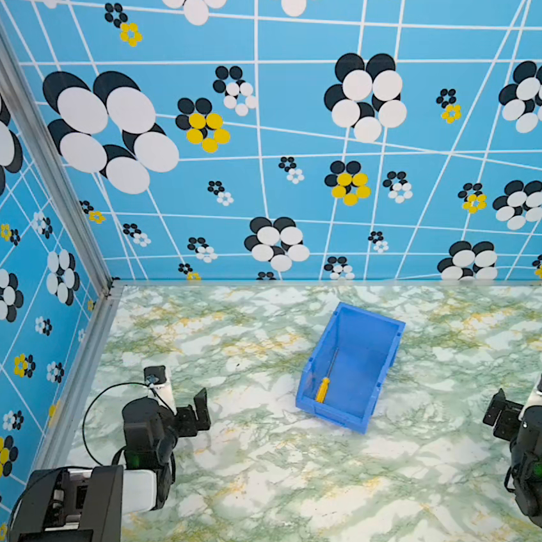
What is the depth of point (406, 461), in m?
0.921
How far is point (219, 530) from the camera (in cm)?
84.1
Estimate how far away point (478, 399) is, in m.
1.013
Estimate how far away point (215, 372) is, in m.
1.055
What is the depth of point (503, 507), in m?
0.862
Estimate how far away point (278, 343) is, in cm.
110.2
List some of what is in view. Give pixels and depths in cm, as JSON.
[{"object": "blue plastic bin", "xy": [356, 350], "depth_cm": 108.4}]
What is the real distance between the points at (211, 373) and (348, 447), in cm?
34.4
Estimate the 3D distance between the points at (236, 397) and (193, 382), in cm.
10.5
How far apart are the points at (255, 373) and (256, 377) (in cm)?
1.0
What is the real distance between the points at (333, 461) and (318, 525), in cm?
12.6
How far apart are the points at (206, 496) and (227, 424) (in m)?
0.152
